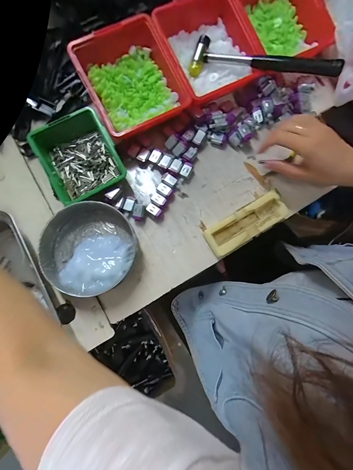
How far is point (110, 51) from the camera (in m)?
0.326
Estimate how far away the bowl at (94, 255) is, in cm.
33.2
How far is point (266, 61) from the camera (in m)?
0.340
